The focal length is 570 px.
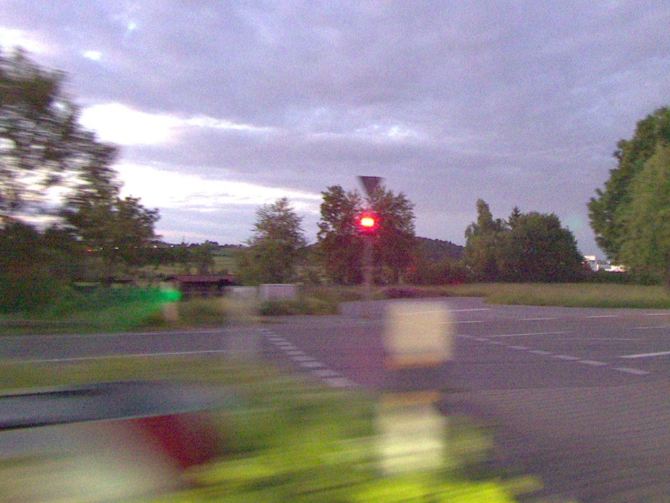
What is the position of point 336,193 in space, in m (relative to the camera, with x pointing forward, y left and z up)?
(80.07, -0.49, 7.80)

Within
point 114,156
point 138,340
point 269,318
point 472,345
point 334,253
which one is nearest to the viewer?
point 472,345

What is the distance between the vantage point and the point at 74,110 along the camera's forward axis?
685 inches

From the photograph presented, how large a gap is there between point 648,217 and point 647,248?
4018 millimetres

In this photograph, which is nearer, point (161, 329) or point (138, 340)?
point (138, 340)

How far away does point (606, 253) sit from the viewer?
35380 millimetres

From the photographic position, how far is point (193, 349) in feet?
34.1

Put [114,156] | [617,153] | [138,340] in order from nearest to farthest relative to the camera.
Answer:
1. [138,340]
2. [114,156]
3. [617,153]

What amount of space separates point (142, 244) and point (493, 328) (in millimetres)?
55334

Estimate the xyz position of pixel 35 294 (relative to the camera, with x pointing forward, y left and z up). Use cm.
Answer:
(1609, 774, -109)

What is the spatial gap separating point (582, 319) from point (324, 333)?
8.95m

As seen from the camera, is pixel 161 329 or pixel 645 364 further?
pixel 161 329

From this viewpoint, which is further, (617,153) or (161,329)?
(617,153)

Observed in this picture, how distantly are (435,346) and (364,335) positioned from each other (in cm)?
234

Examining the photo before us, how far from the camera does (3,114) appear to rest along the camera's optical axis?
14.9 m

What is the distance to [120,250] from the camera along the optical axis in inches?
2531

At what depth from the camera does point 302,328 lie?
46.0 feet

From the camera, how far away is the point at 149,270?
226 feet

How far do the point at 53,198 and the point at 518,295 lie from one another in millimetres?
20712

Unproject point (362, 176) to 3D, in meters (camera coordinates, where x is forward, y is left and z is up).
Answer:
(18.30, -0.90, 2.31)

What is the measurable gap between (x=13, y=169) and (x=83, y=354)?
10.6 meters

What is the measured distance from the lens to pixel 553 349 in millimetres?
9899

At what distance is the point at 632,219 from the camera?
3012 centimetres
